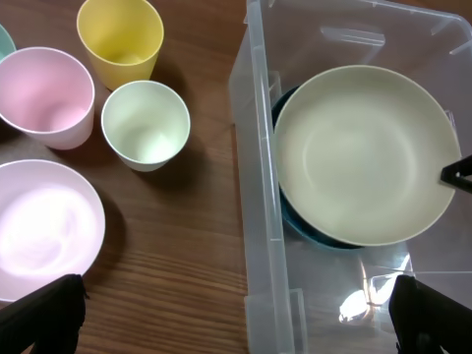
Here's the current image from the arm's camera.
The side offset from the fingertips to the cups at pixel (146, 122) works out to 4 in to the left.
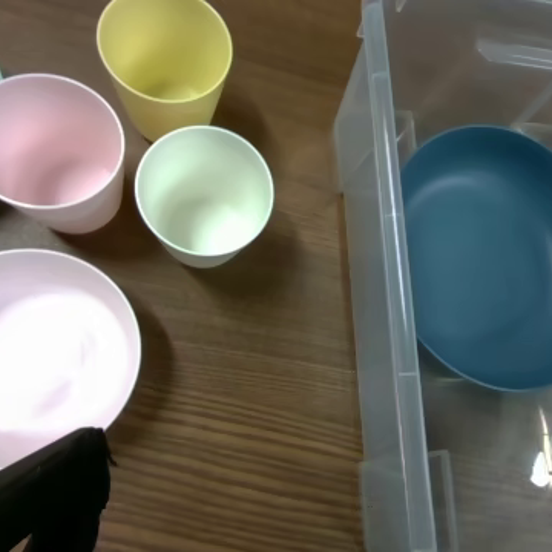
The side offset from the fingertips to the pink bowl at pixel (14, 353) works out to 8 in to the left.
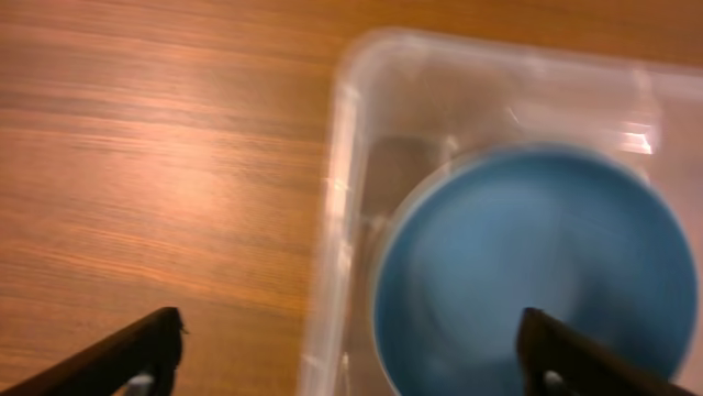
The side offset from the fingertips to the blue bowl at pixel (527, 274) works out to 5 in to the right.
